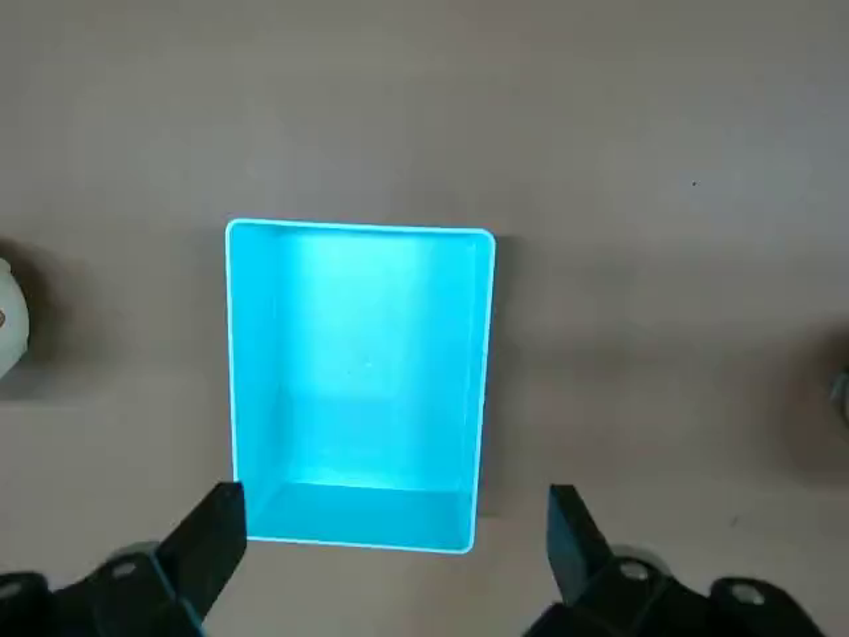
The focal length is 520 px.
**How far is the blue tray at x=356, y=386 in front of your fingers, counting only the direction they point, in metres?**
about 0.426 metres

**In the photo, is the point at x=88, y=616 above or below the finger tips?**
below

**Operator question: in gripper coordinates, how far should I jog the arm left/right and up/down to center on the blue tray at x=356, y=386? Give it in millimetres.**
80 millimetres left / 74 millimetres down

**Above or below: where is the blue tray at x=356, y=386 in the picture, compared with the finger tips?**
above

